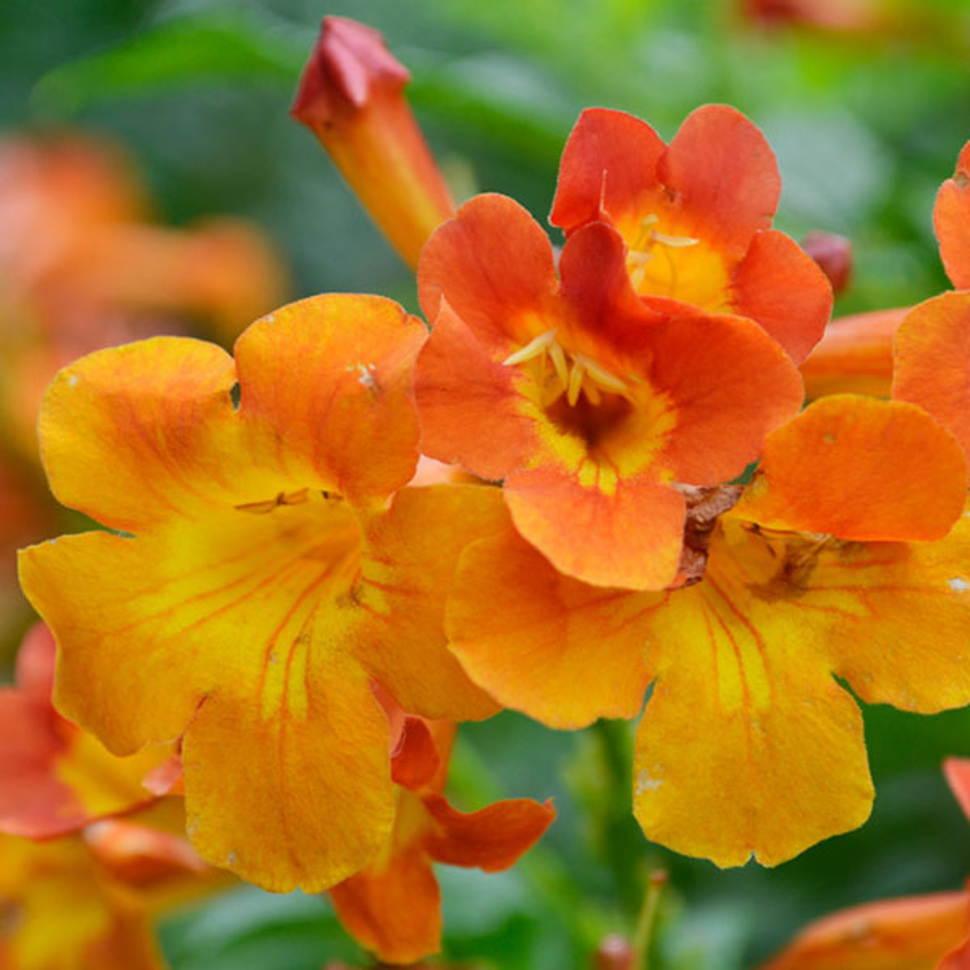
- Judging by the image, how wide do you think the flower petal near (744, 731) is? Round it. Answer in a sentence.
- It's about 0.02m across.
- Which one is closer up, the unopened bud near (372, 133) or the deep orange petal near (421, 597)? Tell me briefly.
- The deep orange petal, I think.
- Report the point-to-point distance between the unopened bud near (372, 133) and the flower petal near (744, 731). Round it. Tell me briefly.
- Roughly 0.07m.
